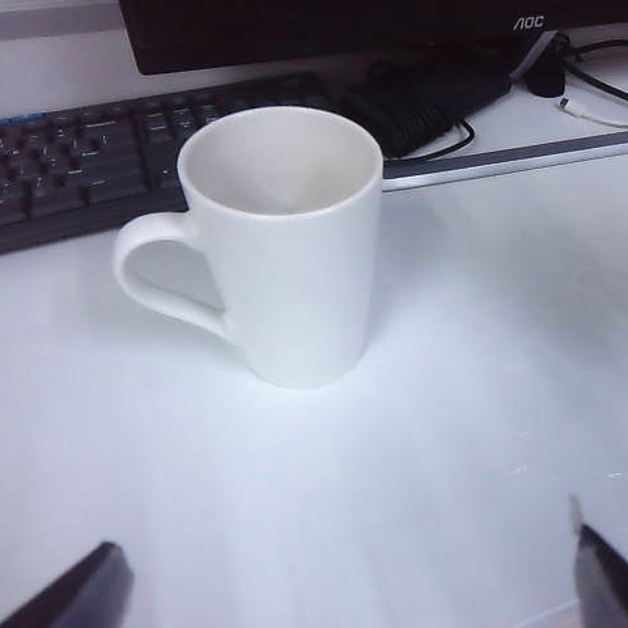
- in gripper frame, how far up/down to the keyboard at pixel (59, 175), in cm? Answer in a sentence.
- The gripper's vertical error to the keyboard at pixel (59, 175), expressed in its own frame, is 3.2 centimetres down.
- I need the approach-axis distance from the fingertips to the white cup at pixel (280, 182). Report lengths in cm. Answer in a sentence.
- Ignoring sideways offset, the white cup at pixel (280, 182) is ahead of the fingertips along the gripper's pointing direction by 23.1 centimetres.
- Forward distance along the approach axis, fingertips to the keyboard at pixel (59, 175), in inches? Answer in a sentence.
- Counting only the direction the gripper points, the keyboard at pixel (59, 175) is ahead of the jaw tips by 12.8 inches.
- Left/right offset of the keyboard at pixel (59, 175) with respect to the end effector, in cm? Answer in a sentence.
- The left/right gap between the gripper fingers and the keyboard at pixel (59, 175) measures 22.2 centimetres left.
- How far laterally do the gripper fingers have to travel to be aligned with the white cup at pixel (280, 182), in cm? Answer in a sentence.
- The sideways correction needed to align the end effector with the white cup at pixel (280, 182) is 5.5 centimetres left.
